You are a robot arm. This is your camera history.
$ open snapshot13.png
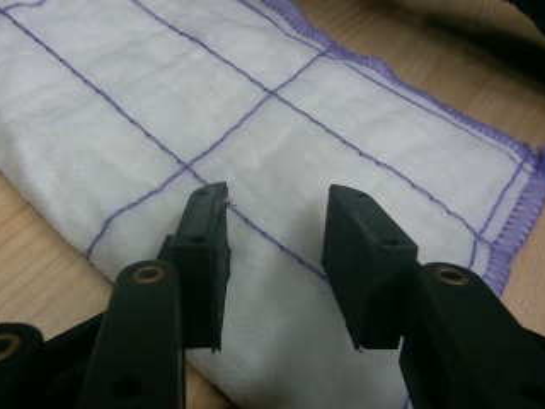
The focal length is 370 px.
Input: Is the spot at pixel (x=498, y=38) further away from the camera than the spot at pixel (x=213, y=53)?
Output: Yes.
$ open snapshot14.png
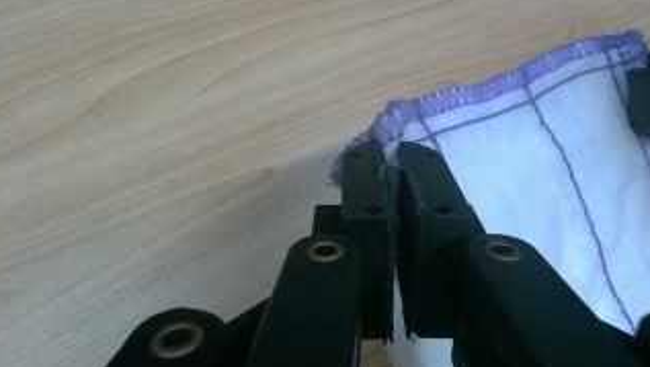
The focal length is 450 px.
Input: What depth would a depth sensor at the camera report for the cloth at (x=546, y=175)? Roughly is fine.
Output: 5 in.
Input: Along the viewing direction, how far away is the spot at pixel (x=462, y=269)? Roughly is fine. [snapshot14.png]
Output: 3 in.
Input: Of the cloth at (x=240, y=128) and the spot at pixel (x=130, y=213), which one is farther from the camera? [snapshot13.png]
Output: The cloth at (x=240, y=128).
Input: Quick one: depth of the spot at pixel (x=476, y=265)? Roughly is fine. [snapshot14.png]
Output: 3 in.
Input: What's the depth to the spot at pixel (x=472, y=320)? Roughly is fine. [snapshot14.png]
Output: 3 in.
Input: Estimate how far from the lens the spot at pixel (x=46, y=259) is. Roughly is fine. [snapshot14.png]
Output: 6 in.
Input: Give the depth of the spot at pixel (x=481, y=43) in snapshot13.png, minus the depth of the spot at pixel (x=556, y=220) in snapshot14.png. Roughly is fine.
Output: 2 in.
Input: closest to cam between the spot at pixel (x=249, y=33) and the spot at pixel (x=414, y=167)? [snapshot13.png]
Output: The spot at pixel (x=414, y=167).
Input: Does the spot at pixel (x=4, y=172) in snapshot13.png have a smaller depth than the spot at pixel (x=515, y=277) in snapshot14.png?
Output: No.
